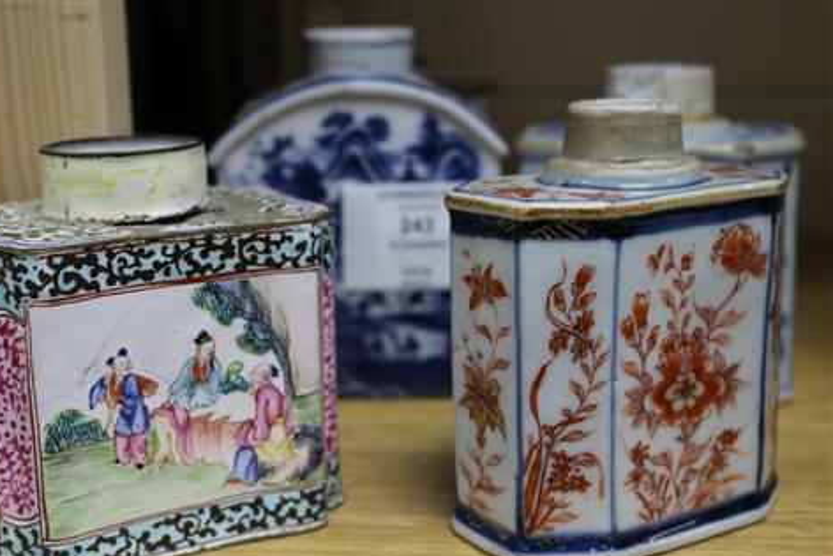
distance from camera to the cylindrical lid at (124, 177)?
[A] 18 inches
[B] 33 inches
A
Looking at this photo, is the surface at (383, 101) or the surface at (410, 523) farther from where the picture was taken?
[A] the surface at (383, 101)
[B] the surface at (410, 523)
A
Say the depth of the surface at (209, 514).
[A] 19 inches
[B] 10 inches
A
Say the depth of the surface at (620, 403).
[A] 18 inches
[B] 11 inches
A
